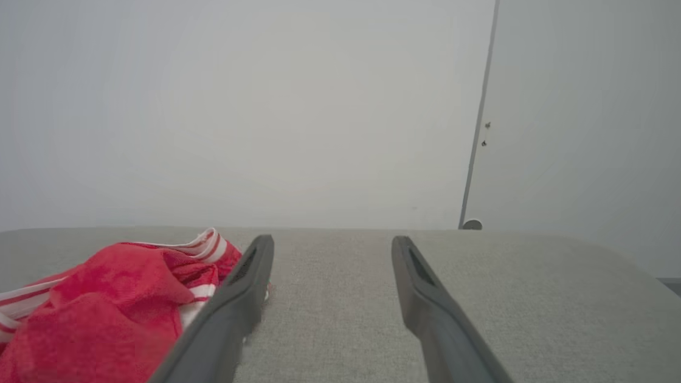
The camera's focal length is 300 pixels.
Give me the range from the camera to the garment located at <92, 320>. No need to be exact.
16 centimetres

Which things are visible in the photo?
Fabric, two gripper fingers, a flat surface and a pale upright background.

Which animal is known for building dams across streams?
The beaver is known for building dams across streams.

How far is the spot at <449, 48> from the garment located at <92, 320>? No need to be exact.
58 centimetres

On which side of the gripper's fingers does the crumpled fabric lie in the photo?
The crumpled fabric lies to the left of the gripper's fingers.

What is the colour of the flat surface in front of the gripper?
The flat surface is grey.

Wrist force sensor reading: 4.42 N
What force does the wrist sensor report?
The wrist sensor reports a force of 4.42 N.

